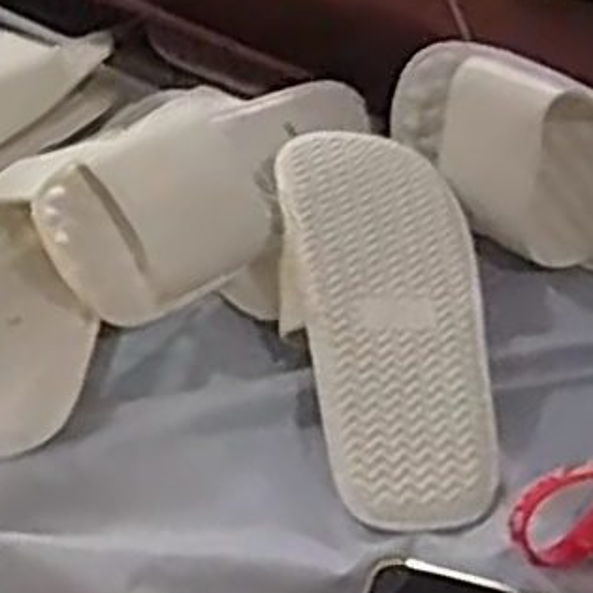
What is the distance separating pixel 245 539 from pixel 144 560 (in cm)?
4.6

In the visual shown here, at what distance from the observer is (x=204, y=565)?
582 mm

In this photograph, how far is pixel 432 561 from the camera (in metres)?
0.566

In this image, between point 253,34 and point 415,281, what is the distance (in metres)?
0.258

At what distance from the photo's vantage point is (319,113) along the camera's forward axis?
76.8 cm

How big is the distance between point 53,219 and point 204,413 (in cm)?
12.7

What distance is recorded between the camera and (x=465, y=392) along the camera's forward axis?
0.611 m

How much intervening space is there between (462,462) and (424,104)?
225mm

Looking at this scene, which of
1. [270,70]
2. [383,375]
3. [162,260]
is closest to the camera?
[383,375]

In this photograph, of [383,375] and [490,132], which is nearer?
[383,375]

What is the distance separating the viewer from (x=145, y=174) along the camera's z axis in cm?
69.2

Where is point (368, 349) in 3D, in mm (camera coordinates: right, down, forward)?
(34, 25, 620)

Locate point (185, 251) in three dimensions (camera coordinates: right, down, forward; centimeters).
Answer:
(-5.9, -2.4, 69.0)

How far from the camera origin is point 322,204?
666 millimetres

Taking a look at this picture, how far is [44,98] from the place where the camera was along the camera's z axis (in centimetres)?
78.9

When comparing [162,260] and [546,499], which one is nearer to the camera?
[546,499]

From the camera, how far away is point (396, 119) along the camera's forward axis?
0.745 metres

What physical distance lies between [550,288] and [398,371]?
120mm

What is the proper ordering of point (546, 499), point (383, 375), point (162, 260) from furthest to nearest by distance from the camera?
point (162, 260) → point (383, 375) → point (546, 499)

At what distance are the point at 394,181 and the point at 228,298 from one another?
0.110 metres

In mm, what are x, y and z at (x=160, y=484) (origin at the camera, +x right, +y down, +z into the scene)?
(-64, 89, 622)

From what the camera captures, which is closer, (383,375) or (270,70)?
(383,375)

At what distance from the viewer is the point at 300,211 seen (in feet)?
2.165
